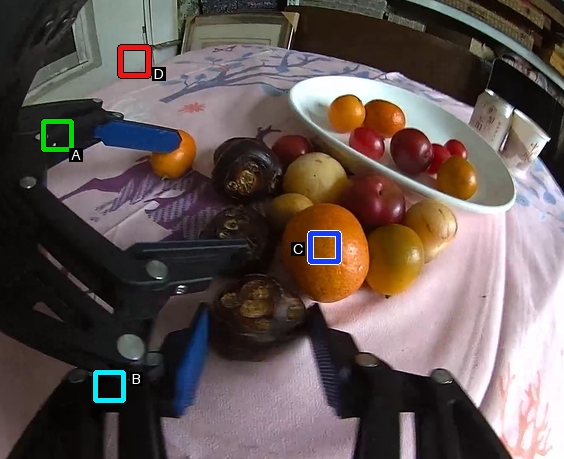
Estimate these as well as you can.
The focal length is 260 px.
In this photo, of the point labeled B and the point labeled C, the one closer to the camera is the point labeled B.
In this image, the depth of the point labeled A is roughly nine centimetres.
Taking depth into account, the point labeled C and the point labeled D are one hundred fifty-one centimetres apart.
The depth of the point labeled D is one hundred three centimetres.
